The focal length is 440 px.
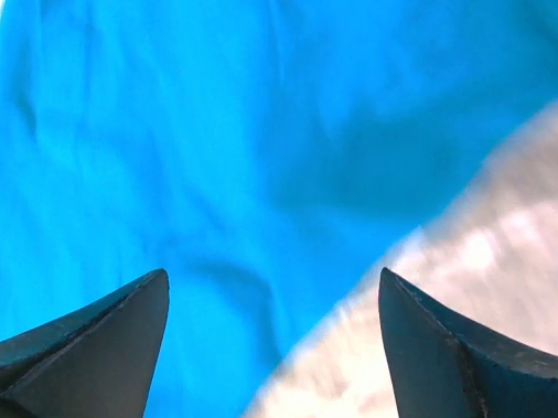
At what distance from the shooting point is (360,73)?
0.595 ft

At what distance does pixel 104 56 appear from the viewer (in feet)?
0.65

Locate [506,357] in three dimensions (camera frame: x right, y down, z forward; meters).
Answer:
(0.039, 0.026, 0.073)

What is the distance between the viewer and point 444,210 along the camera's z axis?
0.20 meters

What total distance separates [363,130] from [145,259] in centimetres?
13.6

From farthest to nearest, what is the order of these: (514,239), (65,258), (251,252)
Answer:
1. (65,258)
2. (251,252)
3. (514,239)

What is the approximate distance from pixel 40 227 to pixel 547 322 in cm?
27.3

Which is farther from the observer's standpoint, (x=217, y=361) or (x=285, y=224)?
(x=217, y=361)

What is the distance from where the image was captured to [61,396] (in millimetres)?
79

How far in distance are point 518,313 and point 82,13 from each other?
248 millimetres

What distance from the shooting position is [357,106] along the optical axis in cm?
18.6

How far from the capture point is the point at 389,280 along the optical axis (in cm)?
13.1

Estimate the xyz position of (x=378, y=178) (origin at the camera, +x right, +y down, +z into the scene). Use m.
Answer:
(0.045, -0.014, 0.197)

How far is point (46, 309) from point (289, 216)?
172mm

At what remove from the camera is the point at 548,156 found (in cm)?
17.9

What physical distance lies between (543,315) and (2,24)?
0.29 metres

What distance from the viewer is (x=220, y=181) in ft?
0.69

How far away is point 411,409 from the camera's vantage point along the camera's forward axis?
0.343ft

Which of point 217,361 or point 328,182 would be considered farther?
point 217,361

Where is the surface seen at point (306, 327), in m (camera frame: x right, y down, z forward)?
(0.015, 0.065, 0.236)

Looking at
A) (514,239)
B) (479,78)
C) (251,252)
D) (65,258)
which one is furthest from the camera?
(65,258)

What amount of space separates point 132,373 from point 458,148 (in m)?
0.15

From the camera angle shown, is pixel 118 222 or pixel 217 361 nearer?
pixel 118 222
